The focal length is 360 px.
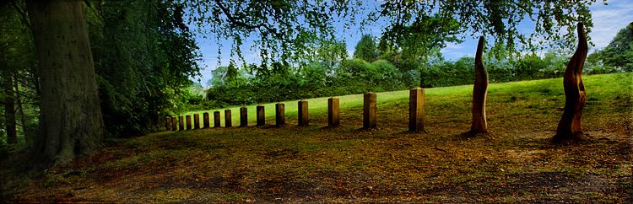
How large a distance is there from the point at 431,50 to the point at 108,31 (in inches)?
370

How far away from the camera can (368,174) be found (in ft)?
13.9

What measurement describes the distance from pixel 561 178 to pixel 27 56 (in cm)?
1473

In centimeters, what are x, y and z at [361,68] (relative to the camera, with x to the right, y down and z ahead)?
(204, -151, 1625)

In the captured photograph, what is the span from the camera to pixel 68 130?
6.53m

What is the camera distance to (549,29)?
27.6ft

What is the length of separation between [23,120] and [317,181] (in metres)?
14.8

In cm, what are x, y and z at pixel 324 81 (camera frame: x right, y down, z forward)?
(37, -97, 1678)

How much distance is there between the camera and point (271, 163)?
5.18 metres

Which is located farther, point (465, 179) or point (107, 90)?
point (107, 90)

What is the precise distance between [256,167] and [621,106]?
8025 millimetres

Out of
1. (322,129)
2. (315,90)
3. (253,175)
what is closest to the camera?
(253,175)

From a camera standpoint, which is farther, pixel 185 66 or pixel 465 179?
pixel 185 66

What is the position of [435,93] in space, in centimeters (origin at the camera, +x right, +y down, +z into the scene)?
(425, -29, 1279)

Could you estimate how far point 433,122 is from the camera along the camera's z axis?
8.50m

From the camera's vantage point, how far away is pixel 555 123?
281 inches

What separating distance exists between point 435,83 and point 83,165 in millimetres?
14072

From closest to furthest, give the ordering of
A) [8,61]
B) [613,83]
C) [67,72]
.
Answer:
[67,72] < [613,83] < [8,61]

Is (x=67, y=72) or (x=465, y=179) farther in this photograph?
(x=67, y=72)

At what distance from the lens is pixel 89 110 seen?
6887mm

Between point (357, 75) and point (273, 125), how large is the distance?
6.99 metres

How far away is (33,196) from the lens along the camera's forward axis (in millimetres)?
4598

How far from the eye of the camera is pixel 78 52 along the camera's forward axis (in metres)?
6.72
